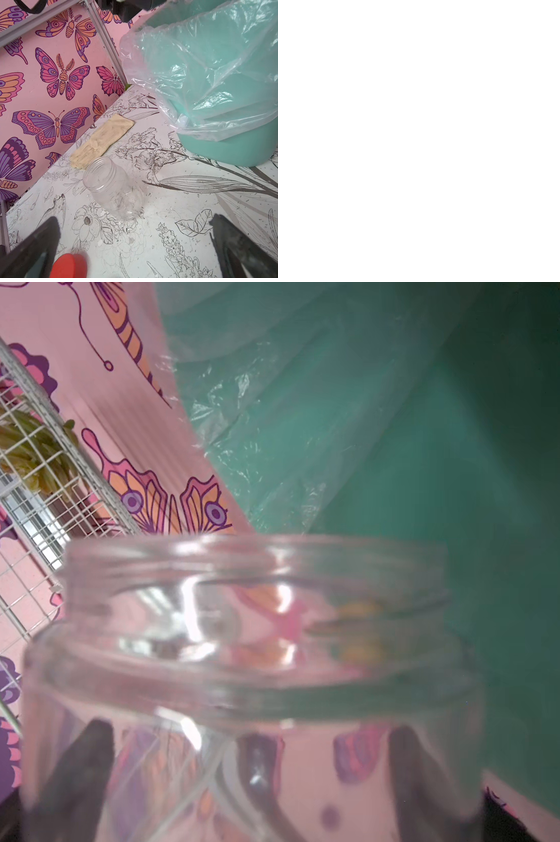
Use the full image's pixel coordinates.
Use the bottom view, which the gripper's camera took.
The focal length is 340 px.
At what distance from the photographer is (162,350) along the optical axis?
148 mm

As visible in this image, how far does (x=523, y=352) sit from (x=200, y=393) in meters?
0.22

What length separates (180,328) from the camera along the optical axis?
13.9 centimetres

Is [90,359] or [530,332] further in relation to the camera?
[90,359]

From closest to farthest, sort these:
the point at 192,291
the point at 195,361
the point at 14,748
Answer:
the point at 192,291 < the point at 195,361 < the point at 14,748

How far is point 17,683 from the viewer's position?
1.037ft

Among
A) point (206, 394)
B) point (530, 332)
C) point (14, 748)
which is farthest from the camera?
point (14, 748)

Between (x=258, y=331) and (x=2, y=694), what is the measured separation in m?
0.38

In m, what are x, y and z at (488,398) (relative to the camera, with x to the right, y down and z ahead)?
(0.140, -0.105, 0.247)

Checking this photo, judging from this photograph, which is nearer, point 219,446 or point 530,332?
point 219,446

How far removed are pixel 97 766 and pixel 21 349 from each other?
1.347ft

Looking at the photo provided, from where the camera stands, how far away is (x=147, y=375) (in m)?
0.34

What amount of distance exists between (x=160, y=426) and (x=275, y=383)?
193 mm

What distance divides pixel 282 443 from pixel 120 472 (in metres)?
0.21

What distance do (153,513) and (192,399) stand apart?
7.40 inches

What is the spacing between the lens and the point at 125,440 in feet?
1.12

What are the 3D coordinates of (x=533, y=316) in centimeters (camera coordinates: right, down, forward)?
(16.7, -15.3, 24.4)

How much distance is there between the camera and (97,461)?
0.34 m

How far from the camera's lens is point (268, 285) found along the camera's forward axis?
14.6 centimetres

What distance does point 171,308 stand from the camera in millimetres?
129

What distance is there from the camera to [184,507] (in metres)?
0.35

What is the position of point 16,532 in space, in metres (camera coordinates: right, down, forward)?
(-0.264, -0.027, 0.319)

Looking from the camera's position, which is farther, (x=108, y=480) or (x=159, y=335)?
(x=108, y=480)
